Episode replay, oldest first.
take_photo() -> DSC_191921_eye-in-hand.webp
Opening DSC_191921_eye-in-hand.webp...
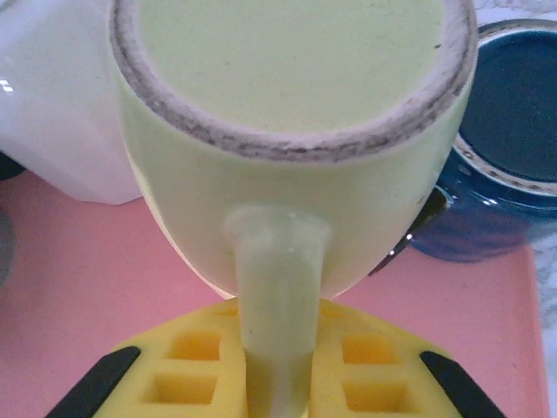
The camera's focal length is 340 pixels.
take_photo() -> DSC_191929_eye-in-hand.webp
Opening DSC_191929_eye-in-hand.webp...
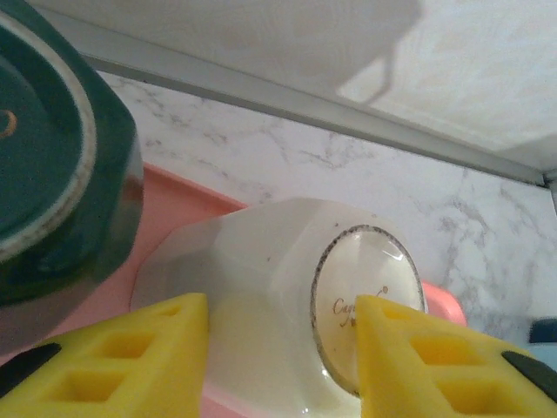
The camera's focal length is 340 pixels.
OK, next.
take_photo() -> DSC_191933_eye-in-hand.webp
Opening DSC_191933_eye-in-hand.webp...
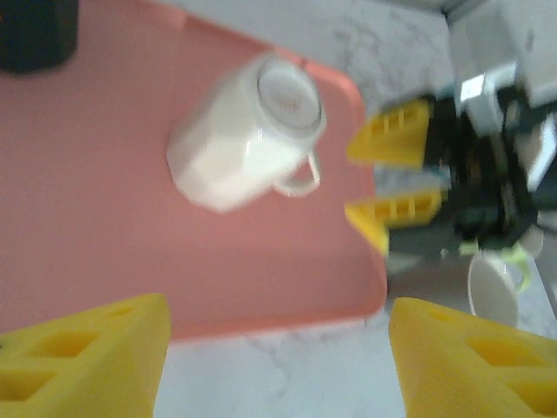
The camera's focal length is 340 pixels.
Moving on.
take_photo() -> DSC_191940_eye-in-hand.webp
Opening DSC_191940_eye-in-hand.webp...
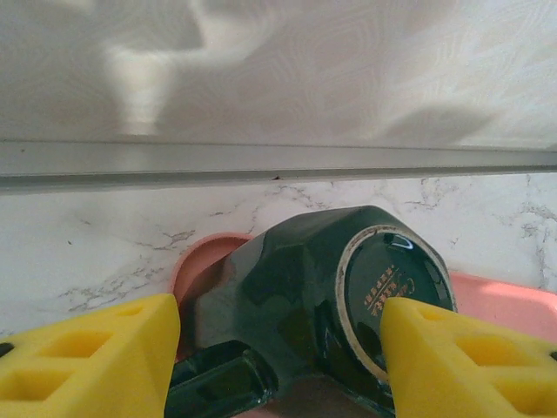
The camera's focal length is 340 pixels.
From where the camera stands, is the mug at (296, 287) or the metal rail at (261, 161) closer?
the mug

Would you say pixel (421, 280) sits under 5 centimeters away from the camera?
no

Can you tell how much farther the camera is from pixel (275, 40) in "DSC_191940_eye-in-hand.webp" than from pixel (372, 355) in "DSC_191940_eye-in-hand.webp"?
7.4 centimeters

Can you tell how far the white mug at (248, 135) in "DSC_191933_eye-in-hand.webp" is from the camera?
19.1 centimeters

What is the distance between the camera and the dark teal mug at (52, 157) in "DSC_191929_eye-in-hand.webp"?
5.7 centimeters

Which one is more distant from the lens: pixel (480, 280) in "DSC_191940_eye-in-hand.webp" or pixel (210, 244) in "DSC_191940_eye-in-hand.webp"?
pixel (480, 280) in "DSC_191940_eye-in-hand.webp"

